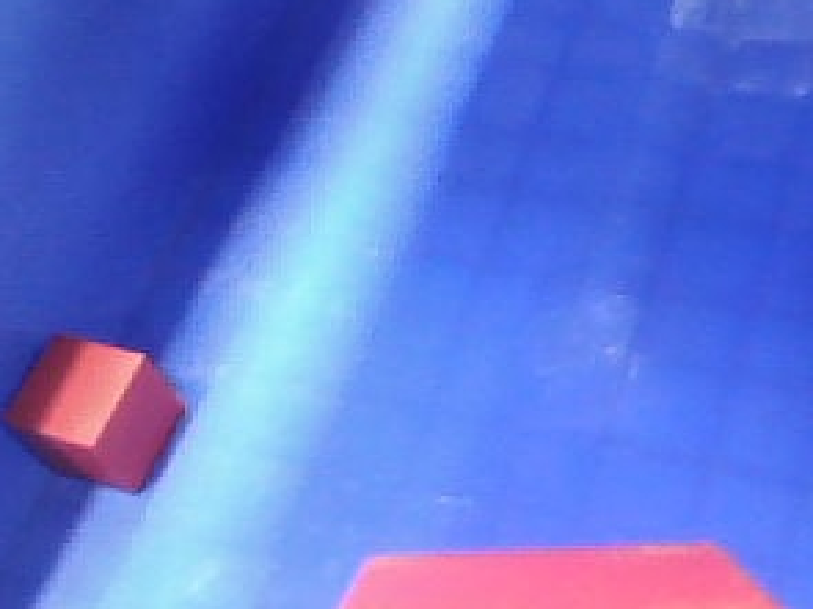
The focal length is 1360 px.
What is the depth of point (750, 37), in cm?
50.9
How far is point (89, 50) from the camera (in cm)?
43.2
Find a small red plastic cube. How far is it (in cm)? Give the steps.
Location: (95, 406)
Edge pixels: (29, 376), (167, 445)
Size in the image = √((167 − 29)² + (445 − 376)²) = 154 px
Physical size ≈ 4.7 cm
Distance = focal length × physical size ÷ size in the image = 1360 × 4.7 ÷ 154 = 41.5 cm
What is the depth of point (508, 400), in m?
0.43
